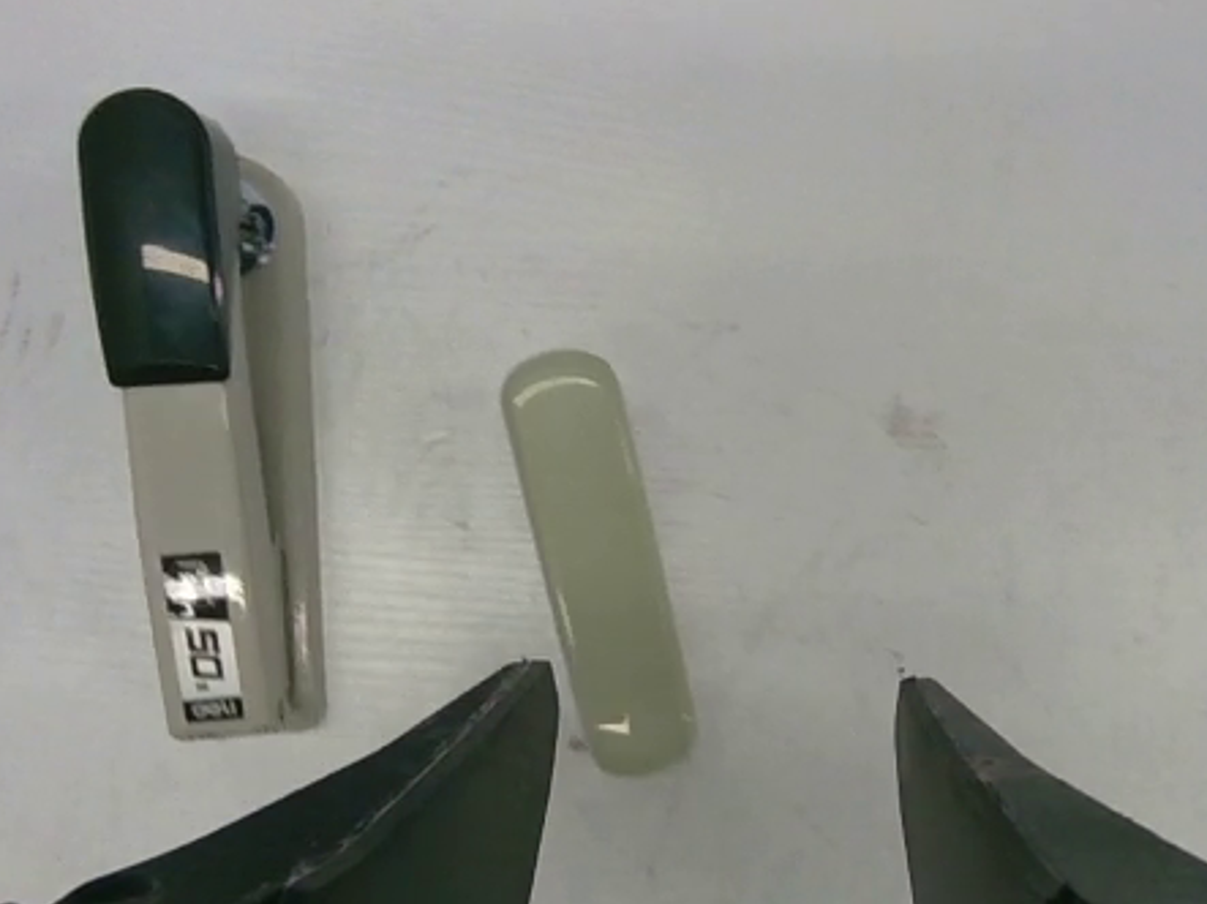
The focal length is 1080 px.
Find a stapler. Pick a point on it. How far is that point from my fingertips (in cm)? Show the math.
Where the fingertips would meet: at (721, 696), depth ≈ 14.9 cm
Stapler: at (192, 227), depth ≈ 23.0 cm
Ahead = object depth - fingertip depth = 23.0 - 14.9 = 8.1 cm
Right of the fingertips ≈ -11.7 cm
Down from the fingertips ≈ -9.2 cm
Straight-line distance = √(ahead² + right² + down²) = √(8.1² + (-11.7)² + (-9.2)²) = 16.9 cm
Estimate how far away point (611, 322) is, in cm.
30.2
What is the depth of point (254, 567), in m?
0.247
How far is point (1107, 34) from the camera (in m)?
0.334
